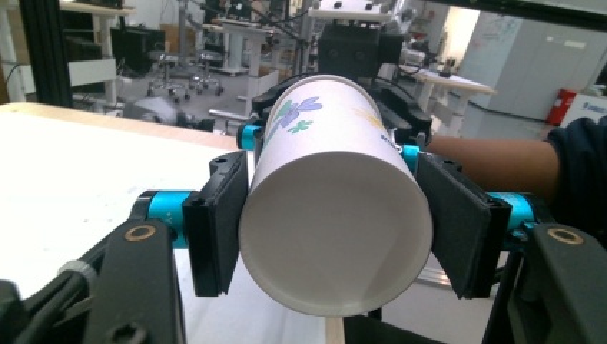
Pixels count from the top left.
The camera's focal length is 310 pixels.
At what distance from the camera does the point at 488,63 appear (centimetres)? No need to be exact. 455 centimetres
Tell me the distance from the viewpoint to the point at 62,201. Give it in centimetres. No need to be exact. 30 centimetres
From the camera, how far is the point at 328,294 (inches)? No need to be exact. 3 inches
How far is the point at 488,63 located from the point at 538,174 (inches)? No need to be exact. 203 inches
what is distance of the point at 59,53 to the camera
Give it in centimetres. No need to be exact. 110 centimetres
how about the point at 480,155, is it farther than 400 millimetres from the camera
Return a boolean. false
